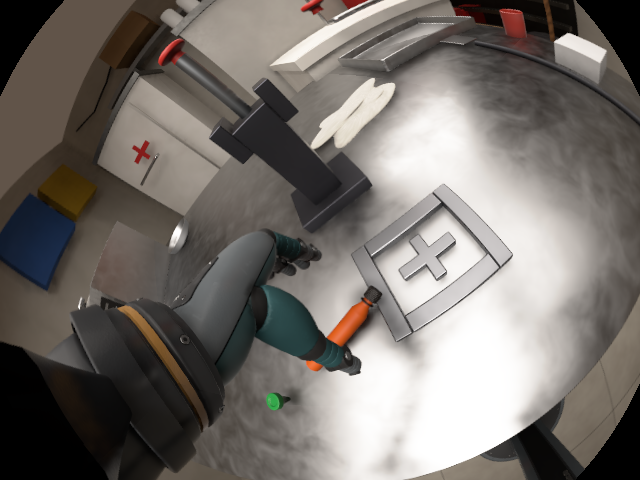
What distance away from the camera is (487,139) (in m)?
0.223

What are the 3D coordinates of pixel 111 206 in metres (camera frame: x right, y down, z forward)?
(-2.562, -0.412, 1.667)

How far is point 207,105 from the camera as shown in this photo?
1.857 m

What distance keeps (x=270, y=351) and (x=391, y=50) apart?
0.943 meters

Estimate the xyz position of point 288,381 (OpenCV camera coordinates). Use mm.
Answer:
(-46, 208, 260)

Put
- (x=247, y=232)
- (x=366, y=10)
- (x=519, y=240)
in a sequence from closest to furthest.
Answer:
(x=519, y=240), (x=247, y=232), (x=366, y=10)

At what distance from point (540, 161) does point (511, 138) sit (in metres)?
0.060

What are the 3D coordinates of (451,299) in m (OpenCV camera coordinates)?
(0.135, 0.061, 0.181)

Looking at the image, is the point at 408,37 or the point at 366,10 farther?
the point at 366,10

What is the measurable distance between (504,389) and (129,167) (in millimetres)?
2487

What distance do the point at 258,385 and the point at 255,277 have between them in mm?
301

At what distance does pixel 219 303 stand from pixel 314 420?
0.843 feet

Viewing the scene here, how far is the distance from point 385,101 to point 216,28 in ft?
5.511

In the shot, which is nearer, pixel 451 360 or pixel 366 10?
pixel 451 360

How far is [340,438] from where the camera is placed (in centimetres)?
18.0

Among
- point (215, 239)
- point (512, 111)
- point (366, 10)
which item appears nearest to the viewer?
point (512, 111)

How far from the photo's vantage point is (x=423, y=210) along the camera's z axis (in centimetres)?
24.1

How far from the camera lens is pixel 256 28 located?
99.4cm

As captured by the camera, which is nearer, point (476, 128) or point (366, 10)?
point (476, 128)

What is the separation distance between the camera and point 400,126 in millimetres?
340

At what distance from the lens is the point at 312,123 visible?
0.550 metres

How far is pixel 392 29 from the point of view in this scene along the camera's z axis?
0.554m

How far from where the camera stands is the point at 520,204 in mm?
171
